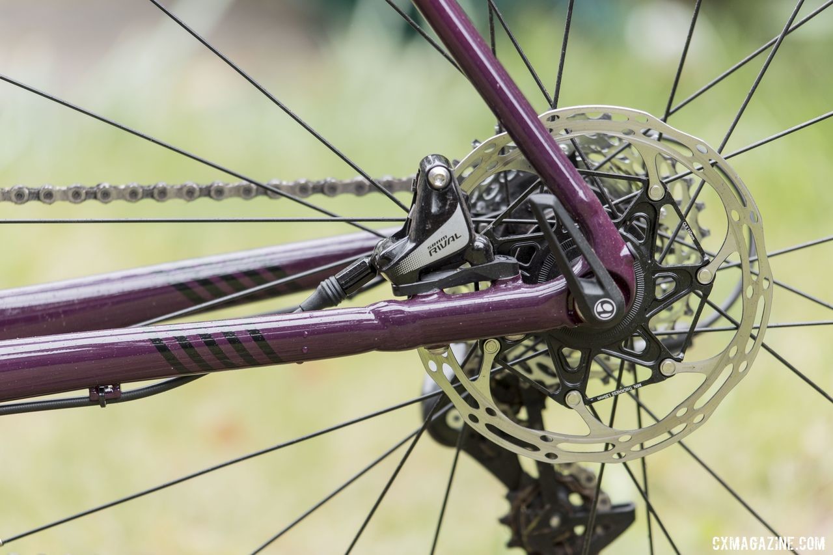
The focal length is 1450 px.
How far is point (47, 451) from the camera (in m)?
0.976
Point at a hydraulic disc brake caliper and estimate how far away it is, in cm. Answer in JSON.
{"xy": [423, 246], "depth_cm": 60.5}
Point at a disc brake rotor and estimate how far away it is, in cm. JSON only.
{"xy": [651, 306], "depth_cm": 61.9}
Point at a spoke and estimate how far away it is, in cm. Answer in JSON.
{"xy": [245, 291], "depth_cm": 67.8}
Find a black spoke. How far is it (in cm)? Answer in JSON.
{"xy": [705, 466], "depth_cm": 69.6}
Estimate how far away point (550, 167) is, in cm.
58.5
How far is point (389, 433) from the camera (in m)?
1.007
